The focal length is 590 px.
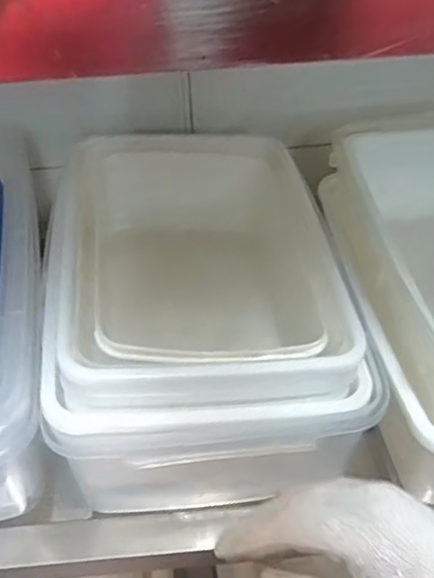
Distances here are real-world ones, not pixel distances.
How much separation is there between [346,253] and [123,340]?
24.3cm

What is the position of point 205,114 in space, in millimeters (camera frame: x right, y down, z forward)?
(-16, -234, 805)

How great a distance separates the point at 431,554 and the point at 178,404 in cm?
21.2

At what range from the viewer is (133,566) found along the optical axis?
0.519 m

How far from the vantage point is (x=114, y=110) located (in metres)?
0.795

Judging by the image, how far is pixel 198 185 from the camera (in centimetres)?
64.9

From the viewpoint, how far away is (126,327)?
1.921 ft

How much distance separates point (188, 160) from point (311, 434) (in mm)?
334

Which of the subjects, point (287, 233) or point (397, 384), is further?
point (287, 233)

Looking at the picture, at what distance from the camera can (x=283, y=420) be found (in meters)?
0.457

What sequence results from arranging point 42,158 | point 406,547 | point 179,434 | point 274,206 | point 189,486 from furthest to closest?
point 42,158, point 274,206, point 189,486, point 179,434, point 406,547

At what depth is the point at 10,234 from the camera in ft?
1.789

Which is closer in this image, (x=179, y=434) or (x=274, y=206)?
(x=179, y=434)

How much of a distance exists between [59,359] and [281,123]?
509 mm

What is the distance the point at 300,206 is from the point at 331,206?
0.067 metres

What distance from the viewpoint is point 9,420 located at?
16.57 inches

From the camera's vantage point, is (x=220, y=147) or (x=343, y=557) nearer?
(x=343, y=557)

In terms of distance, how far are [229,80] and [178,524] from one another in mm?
552

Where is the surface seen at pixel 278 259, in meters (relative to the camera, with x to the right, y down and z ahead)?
(0.062, -0.030, 0.608)

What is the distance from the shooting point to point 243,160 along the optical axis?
618 mm

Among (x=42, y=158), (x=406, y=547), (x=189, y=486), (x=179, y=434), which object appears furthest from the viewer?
(x=42, y=158)

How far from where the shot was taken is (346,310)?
1.581 feet

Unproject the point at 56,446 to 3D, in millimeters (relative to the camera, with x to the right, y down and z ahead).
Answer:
(-121, 119, 437)
